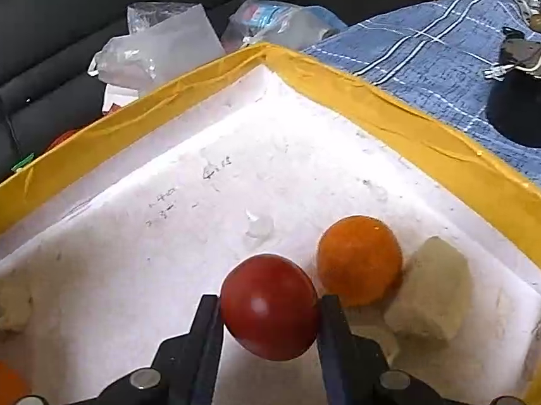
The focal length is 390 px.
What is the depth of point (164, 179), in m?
0.20
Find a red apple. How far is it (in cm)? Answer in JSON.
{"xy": [270, 306], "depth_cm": 9.9}
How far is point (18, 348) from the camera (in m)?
0.14
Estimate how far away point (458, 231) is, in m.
0.16
